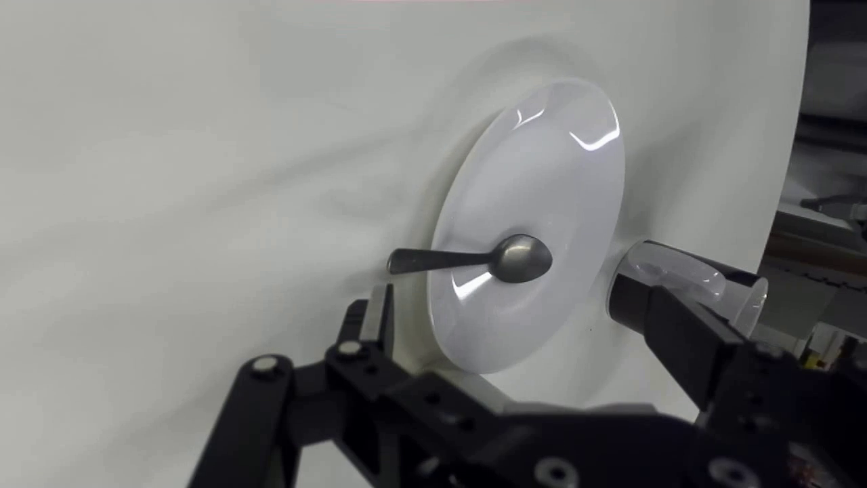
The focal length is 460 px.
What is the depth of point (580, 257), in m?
0.352
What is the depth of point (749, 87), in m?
0.492
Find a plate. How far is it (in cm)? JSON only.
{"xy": [536, 180], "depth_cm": 29.0}
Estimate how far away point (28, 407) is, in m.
0.154
